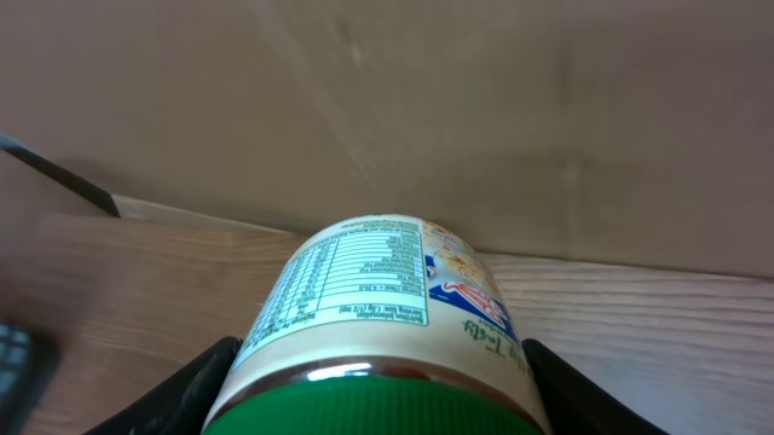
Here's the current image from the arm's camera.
fingertips to the jar = Left 0 millimetres, then up 24 millimetres, then back 23 millimetres
